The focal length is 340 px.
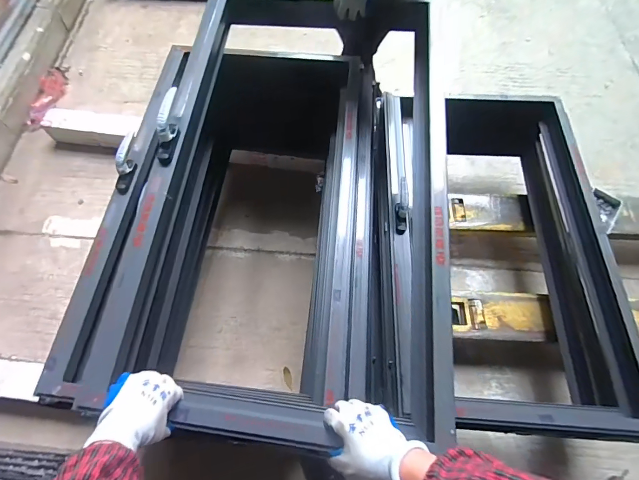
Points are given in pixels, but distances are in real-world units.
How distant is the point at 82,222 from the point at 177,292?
716 mm

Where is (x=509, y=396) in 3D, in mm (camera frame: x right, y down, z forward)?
(601, 497, 1152)

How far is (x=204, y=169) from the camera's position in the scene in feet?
3.629

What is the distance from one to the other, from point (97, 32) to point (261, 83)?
1.122m

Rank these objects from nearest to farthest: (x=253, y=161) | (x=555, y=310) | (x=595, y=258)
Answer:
1. (x=595, y=258)
2. (x=555, y=310)
3. (x=253, y=161)

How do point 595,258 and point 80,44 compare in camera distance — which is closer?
point 595,258

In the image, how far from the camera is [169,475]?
44.68 inches

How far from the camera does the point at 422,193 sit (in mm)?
720

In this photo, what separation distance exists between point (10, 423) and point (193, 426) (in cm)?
102.9

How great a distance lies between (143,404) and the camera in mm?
466

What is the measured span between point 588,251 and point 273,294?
97.5 cm

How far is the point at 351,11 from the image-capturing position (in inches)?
31.62

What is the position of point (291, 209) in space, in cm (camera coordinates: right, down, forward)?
(-11.7, -12.6, 139.5)

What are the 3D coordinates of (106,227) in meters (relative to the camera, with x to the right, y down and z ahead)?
(-0.488, -0.028, 0.749)

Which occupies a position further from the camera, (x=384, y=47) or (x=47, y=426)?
(x=384, y=47)

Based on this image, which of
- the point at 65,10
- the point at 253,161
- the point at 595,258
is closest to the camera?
the point at 595,258

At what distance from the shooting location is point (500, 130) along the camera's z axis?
1.139 m

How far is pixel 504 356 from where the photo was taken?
4.098 feet

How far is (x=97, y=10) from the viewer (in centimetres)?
173.0

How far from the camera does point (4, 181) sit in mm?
1379

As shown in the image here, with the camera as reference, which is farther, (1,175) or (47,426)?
(1,175)

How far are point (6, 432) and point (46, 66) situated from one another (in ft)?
5.187

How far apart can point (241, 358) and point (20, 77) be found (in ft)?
5.307
